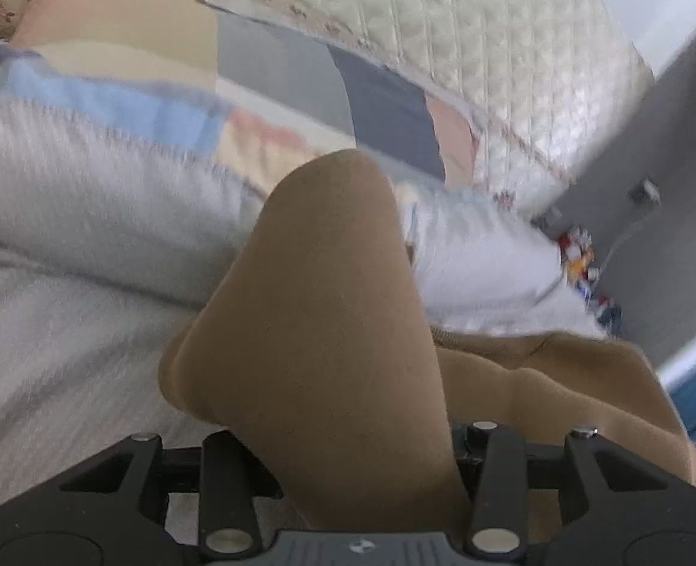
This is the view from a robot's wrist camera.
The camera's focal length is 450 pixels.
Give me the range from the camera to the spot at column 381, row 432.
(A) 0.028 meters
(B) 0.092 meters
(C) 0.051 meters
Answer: B
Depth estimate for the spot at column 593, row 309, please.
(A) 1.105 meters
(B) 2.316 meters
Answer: A
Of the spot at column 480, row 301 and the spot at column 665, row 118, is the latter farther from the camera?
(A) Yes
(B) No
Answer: A
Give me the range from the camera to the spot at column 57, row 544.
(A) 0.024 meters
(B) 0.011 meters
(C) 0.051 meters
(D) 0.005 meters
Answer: C
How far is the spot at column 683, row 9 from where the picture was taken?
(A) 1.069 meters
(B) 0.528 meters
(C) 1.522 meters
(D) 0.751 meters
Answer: D
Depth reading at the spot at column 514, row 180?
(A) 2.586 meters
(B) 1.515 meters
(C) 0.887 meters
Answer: C
